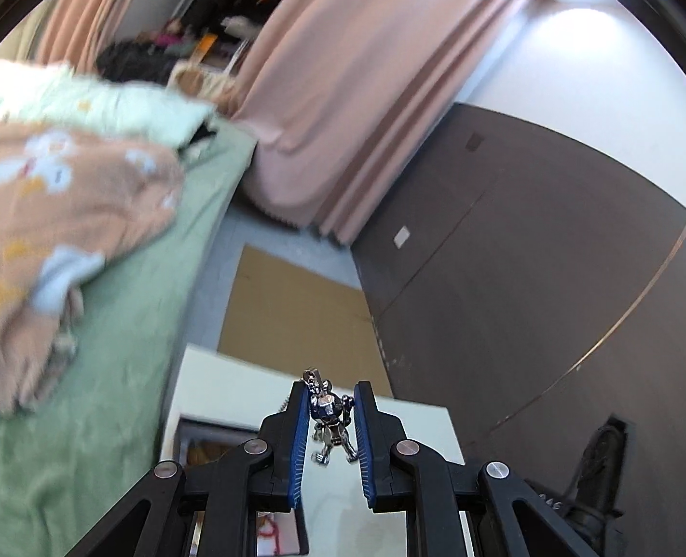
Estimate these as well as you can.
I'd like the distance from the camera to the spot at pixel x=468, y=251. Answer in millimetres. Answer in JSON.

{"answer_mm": 1021}

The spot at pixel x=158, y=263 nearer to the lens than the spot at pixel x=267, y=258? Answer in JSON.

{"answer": true}

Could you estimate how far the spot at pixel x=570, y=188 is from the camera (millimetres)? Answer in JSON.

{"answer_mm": 698}

